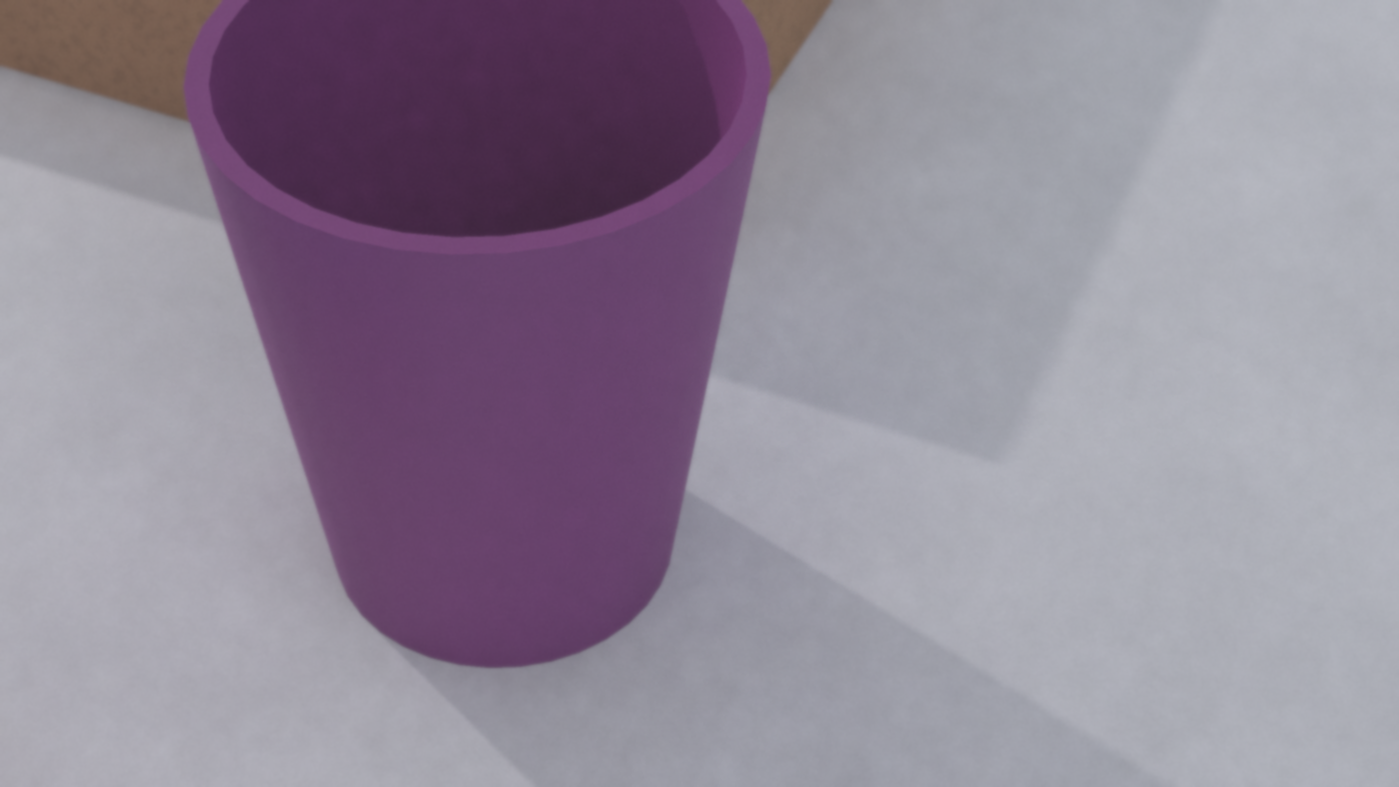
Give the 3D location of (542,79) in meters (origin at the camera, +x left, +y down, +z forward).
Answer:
(0.022, -0.044, 0.321)

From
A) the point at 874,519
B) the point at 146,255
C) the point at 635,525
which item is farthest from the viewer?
the point at 146,255

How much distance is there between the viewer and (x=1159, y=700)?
12.76 inches

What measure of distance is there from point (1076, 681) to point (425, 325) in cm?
11.4

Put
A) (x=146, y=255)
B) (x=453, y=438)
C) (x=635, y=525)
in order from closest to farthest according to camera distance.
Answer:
(x=453, y=438) < (x=635, y=525) < (x=146, y=255)

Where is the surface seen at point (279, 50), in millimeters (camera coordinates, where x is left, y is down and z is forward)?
(55, -45, 301)

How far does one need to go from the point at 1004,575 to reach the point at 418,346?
0.109 metres

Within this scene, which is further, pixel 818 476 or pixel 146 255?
pixel 146 255

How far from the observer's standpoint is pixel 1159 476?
1.167 feet

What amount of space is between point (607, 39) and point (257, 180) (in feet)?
0.214

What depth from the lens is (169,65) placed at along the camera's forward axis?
405mm

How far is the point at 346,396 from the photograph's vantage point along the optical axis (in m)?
0.285

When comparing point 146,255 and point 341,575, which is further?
point 146,255

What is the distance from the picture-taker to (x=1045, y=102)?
1.393 ft

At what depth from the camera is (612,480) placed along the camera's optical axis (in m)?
0.300

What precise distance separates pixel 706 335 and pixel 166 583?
0.094 m

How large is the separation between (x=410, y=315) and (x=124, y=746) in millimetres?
86

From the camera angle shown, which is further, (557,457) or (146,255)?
(146,255)

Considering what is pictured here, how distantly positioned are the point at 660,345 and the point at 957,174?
0.452 ft

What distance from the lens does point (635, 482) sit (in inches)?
11.97

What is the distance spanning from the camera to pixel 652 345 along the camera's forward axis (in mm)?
283

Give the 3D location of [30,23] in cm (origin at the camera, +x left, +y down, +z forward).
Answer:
(12.0, -6.6, 41.3)

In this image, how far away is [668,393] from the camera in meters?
0.295
